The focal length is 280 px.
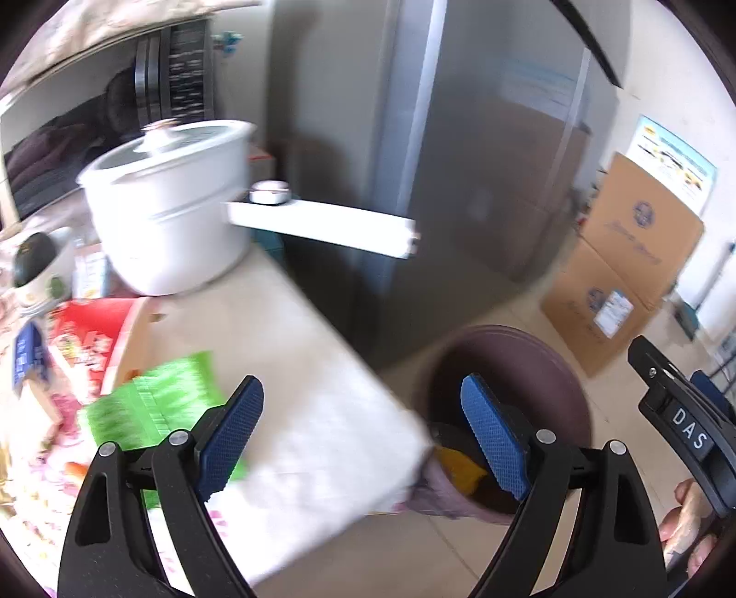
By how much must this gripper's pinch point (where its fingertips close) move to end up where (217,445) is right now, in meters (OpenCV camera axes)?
(-0.043, 0.008, -0.061)

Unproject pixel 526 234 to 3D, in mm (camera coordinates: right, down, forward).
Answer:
(390, -166, 577)

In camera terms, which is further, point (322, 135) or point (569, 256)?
point (569, 256)

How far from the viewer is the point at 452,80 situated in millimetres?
214

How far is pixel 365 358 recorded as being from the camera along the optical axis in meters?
0.56

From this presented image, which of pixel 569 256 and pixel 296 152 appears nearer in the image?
pixel 296 152

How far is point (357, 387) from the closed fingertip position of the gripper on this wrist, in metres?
0.14

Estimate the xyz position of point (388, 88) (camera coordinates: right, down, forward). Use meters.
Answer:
(0.030, -0.246, 0.253)

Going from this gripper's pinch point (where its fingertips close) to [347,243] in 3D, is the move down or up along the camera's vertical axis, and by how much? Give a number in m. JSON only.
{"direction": "up", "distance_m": 0.099}

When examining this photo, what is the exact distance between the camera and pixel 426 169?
0.29m

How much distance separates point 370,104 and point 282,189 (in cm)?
15.7

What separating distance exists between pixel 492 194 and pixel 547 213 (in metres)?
0.33

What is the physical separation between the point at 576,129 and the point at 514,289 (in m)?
0.52

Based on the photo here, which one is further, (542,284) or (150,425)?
(542,284)

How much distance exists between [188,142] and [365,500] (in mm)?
399

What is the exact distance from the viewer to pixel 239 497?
0.17 metres

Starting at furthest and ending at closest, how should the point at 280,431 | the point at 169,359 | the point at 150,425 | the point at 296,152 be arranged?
the point at 296,152
the point at 169,359
the point at 280,431
the point at 150,425

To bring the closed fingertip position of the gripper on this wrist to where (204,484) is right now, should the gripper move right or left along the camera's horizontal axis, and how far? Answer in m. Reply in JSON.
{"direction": "left", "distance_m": 0.043}

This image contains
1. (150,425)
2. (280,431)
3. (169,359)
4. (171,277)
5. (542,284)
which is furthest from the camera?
(542,284)

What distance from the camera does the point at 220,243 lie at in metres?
0.31

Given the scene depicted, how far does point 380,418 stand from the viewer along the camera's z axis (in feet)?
0.79

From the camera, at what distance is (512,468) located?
6.4 centimetres

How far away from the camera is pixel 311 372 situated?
0.873 feet

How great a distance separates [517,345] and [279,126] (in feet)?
2.23

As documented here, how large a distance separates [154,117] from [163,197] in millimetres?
261

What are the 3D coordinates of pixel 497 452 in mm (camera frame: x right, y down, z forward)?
(43, 47, 74)

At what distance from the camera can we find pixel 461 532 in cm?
39.0
